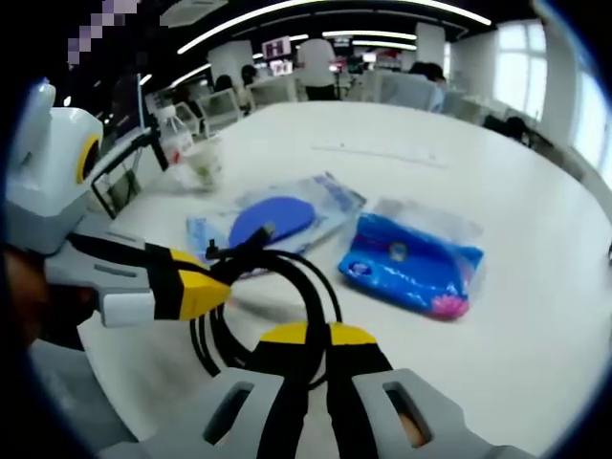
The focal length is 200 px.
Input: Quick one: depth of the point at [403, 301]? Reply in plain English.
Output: I'd estimate 16.0 centimetres.
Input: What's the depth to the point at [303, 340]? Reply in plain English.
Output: Maybe 8.1 centimetres.
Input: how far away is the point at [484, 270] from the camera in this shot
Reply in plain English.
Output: The depth is 17.3 centimetres.
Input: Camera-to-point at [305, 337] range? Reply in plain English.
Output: Close to 8.6 centimetres.
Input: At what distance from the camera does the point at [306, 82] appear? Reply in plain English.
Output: Approximately 213.8 centimetres.
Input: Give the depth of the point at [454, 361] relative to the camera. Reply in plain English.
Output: About 11.7 centimetres.
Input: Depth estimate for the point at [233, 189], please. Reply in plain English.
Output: It's roughly 32.5 centimetres from the lens.
